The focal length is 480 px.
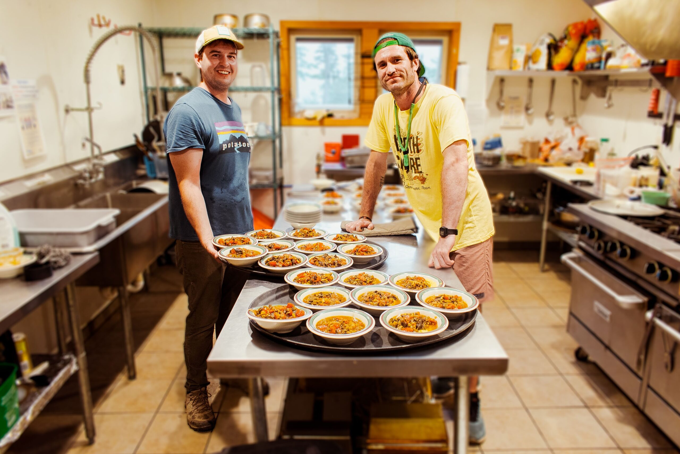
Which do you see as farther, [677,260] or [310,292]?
[677,260]

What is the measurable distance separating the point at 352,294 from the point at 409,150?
1.81ft

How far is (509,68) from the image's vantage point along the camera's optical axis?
5004 millimetres

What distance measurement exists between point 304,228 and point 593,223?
220cm

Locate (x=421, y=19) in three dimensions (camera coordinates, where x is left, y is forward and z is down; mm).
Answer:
(-854, 4980, -2157)

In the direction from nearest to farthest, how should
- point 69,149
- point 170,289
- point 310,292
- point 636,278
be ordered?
1. point 310,292
2. point 636,278
3. point 69,149
4. point 170,289

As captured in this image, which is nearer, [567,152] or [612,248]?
[612,248]

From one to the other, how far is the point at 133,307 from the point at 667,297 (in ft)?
12.2

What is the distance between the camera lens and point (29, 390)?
7.02ft

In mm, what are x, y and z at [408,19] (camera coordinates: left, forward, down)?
(-717, 4973, -2156)

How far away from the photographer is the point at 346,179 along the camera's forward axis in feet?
15.3

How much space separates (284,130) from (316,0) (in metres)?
1.35

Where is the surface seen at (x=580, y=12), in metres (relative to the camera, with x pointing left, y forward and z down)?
(-2.52, 5.02, -2.25)

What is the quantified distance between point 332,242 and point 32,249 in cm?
148

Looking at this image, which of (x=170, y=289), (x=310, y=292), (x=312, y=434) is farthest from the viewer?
(x=170, y=289)

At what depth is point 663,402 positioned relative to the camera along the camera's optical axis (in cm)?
233

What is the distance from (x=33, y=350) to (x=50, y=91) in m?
1.57

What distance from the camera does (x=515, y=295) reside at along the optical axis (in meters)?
4.28

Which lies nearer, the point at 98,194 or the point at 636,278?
the point at 636,278

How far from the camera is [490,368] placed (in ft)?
2.97

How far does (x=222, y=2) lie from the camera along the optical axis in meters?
4.82

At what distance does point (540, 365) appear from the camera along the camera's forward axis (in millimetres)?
3174

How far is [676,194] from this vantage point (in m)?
2.98
